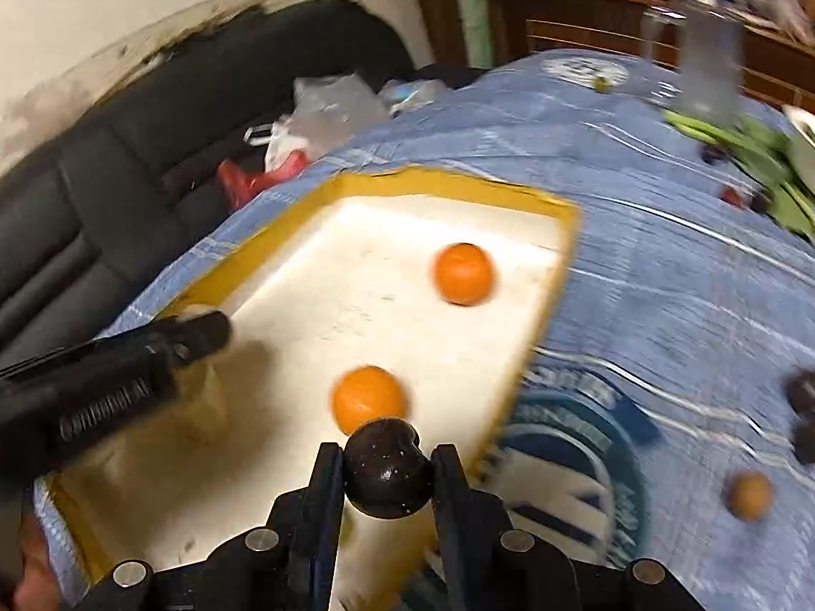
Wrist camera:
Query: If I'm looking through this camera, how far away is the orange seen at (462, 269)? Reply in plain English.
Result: It's roughly 234 millimeters from the lens.
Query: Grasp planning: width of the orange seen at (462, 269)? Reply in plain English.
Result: Looks like 33 millimeters.
